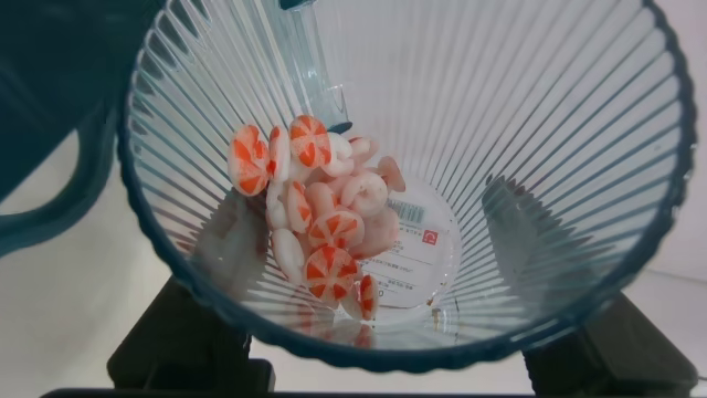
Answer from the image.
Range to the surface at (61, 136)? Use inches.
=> That's 4.5 inches.
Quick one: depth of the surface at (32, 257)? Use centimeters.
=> Looks like 18.7 centimeters.
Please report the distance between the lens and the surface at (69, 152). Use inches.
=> It's about 4.4 inches away.
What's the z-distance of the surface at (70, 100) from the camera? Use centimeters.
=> Approximately 11.8 centimeters.
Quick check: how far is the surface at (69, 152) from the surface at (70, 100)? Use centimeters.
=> They're about 1.9 centimeters apart.
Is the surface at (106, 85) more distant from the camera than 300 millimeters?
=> Nope
